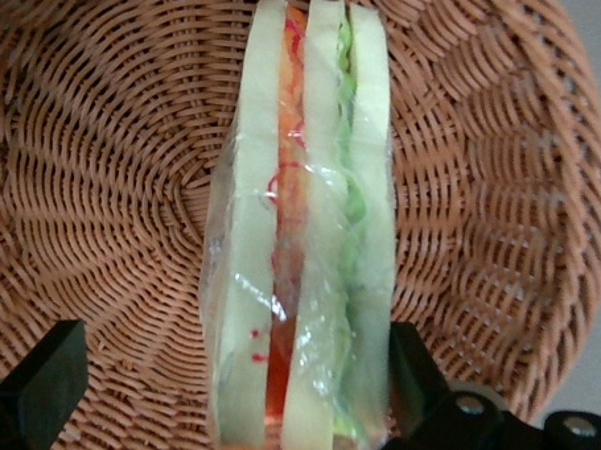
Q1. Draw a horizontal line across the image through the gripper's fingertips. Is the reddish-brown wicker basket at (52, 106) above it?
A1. Yes

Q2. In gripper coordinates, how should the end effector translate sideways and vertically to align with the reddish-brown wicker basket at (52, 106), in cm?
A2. Left by 9.0 centimetres; up by 6.7 centimetres

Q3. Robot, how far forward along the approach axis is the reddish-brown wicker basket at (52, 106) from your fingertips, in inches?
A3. 3.2 inches

